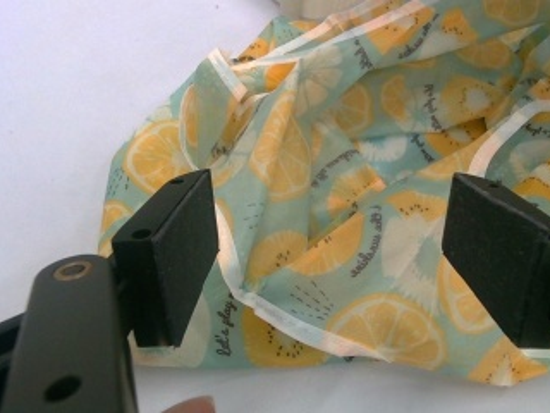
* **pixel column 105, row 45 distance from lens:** 10.2 in
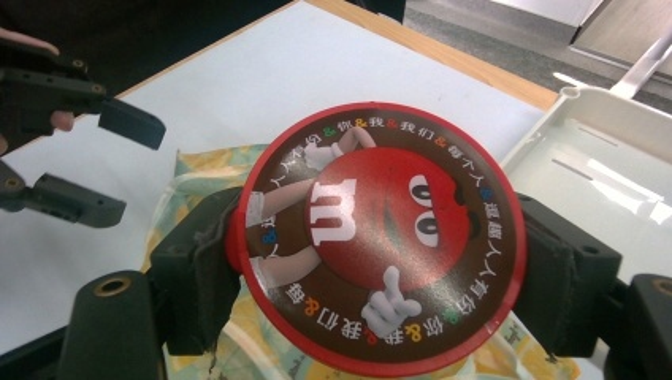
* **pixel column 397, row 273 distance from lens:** 2.8 in
